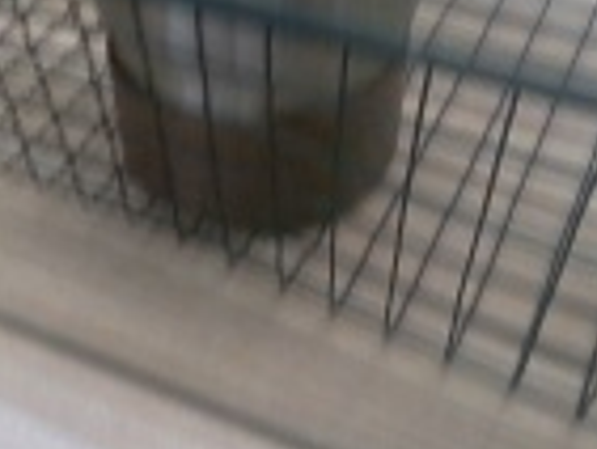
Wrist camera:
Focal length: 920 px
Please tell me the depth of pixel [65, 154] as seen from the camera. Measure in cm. 23.4 cm
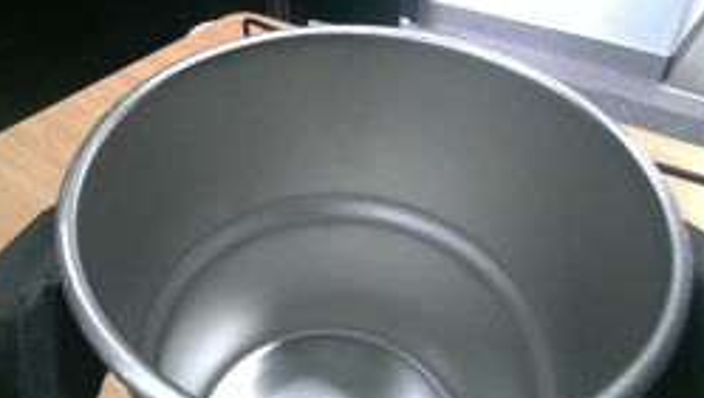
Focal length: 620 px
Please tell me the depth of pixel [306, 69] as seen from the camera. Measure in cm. 10.4 cm
